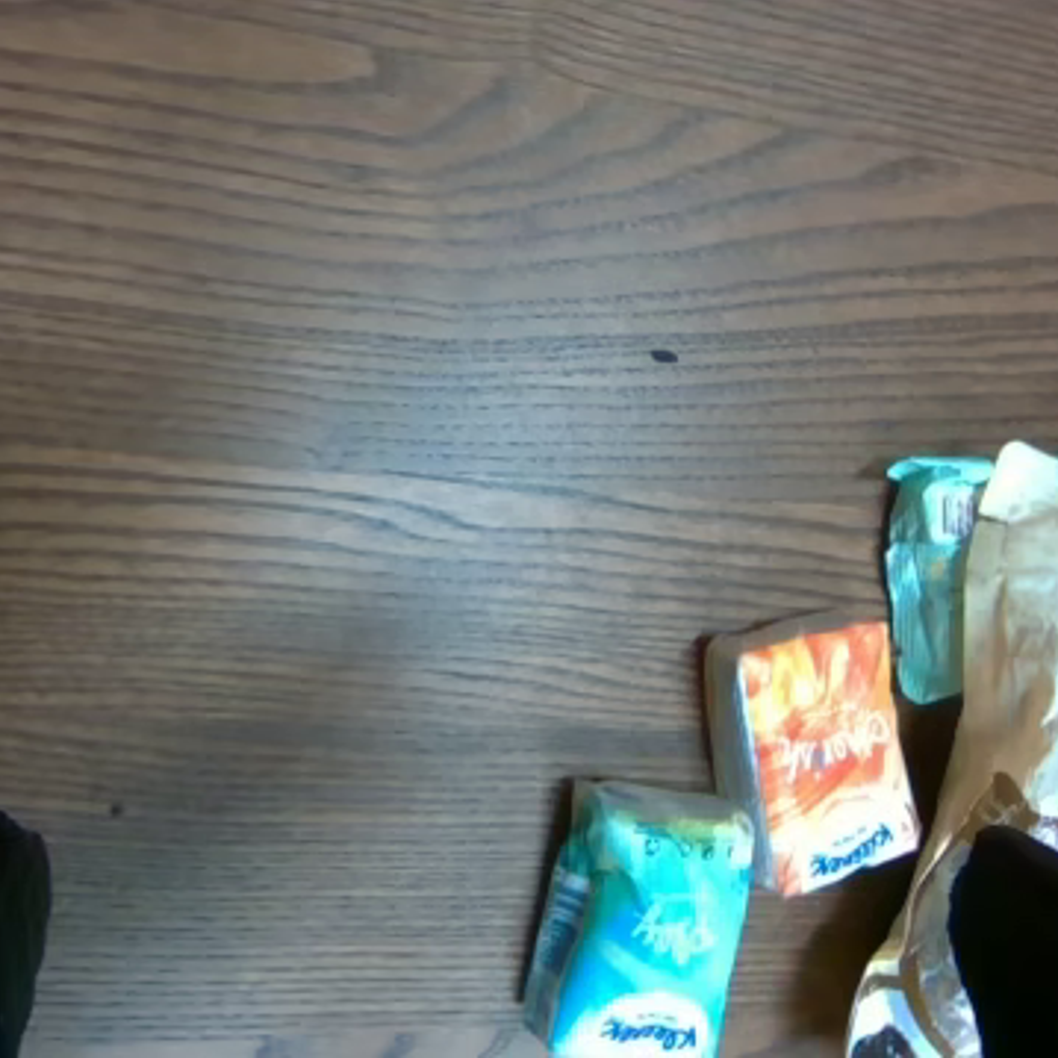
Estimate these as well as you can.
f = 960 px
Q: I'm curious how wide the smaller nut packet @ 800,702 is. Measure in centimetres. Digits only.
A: 5.5
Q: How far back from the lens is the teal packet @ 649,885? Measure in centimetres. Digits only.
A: 25.8
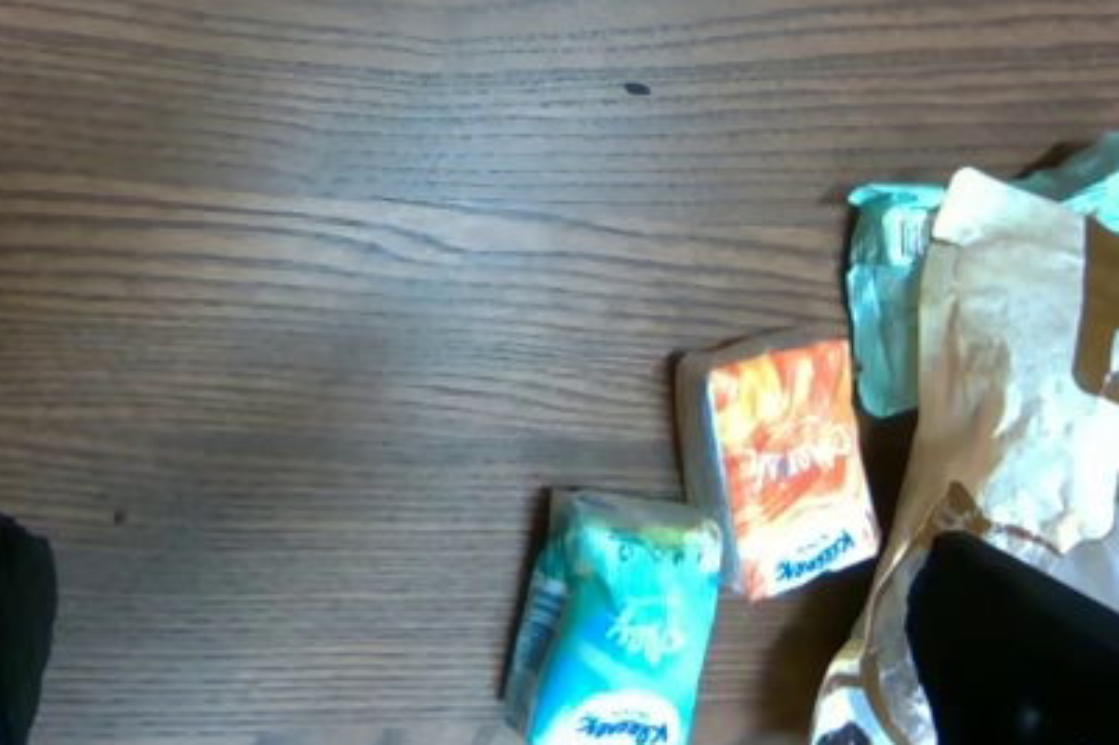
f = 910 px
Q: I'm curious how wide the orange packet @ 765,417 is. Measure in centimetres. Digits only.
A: 5.4
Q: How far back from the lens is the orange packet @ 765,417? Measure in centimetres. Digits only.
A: 27.6
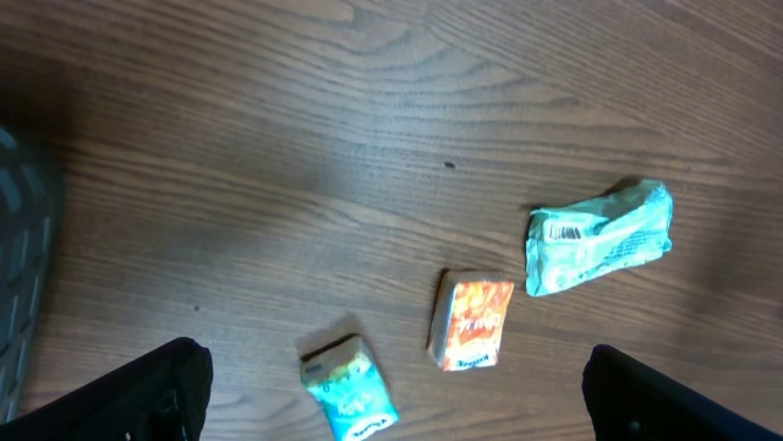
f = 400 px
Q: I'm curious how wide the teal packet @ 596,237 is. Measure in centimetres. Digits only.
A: 6.1
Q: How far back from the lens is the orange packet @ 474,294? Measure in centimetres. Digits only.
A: 29.7
